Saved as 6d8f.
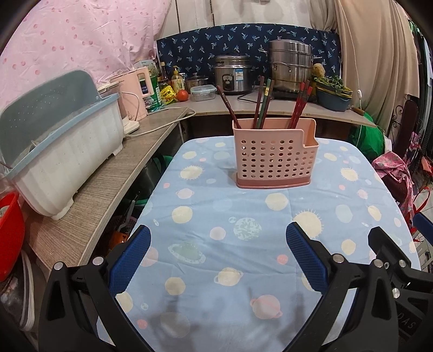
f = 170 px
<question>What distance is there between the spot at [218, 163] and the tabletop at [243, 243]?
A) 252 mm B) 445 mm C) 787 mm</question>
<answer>A</answer>
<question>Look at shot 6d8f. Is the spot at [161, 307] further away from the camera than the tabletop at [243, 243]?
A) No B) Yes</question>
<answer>A</answer>
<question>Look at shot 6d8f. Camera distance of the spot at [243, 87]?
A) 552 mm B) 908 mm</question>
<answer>B</answer>
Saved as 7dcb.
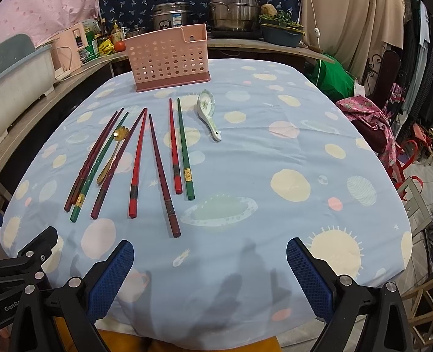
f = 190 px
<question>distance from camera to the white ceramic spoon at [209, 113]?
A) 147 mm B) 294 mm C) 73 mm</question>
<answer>B</answer>
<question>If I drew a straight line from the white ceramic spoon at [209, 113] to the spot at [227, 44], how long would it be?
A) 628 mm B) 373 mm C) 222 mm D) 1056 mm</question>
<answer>A</answer>
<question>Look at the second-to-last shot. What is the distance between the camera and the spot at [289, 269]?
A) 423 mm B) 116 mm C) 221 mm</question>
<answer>C</answer>
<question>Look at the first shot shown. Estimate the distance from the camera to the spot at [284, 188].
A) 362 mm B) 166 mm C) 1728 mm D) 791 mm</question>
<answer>A</answer>
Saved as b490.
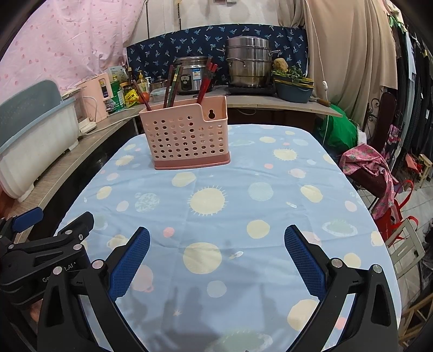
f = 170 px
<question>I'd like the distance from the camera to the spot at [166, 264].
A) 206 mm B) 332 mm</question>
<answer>A</answer>
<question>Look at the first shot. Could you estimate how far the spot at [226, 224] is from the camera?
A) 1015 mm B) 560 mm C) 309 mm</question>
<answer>C</answer>
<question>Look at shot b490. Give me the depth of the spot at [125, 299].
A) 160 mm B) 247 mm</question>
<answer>A</answer>
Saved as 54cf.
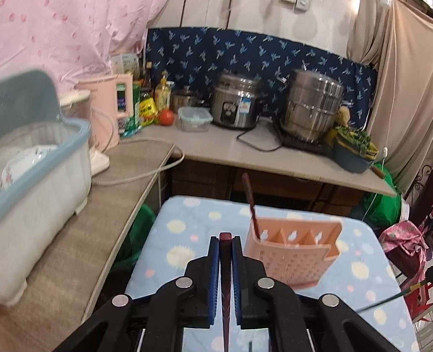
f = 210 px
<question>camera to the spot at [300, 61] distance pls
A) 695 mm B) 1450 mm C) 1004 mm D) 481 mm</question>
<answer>C</answer>
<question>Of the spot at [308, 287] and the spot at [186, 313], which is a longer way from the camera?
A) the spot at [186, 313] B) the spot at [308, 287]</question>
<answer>B</answer>
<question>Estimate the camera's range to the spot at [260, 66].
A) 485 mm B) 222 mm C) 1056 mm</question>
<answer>C</answer>
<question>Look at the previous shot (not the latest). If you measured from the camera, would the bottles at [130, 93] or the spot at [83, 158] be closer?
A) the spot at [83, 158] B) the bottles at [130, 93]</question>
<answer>A</answer>
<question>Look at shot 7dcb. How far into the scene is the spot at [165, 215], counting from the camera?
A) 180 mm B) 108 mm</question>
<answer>A</answer>
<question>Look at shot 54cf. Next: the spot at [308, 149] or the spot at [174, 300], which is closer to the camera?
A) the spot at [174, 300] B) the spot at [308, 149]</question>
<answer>A</answer>
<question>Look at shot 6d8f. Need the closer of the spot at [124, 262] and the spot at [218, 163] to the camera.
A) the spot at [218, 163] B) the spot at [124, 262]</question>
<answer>B</answer>
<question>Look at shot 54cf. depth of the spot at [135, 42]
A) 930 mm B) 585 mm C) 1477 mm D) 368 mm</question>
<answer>A</answer>
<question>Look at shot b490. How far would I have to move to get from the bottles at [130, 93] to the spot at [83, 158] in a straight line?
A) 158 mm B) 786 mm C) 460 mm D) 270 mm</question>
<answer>B</answer>
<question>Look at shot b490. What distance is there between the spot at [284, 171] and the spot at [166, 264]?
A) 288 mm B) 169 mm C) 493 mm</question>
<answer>A</answer>
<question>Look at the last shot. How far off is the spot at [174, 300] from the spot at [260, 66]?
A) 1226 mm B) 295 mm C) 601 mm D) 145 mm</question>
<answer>A</answer>
